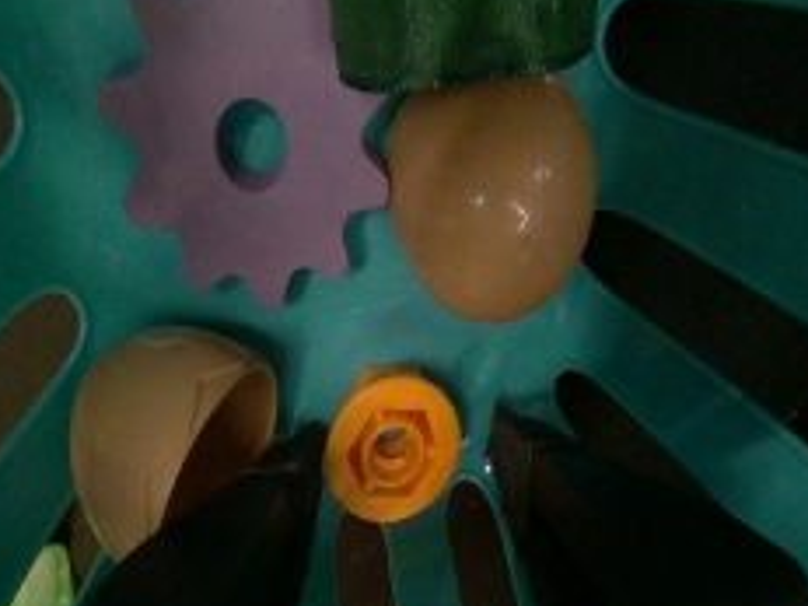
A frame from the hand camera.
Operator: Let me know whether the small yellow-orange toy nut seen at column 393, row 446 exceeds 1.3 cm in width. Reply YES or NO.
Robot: YES
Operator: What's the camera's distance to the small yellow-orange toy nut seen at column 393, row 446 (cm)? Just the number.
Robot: 14.0
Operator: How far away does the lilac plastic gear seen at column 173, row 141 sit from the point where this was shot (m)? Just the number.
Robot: 0.102
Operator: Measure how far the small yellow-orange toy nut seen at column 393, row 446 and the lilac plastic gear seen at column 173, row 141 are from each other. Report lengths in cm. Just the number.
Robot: 7.3
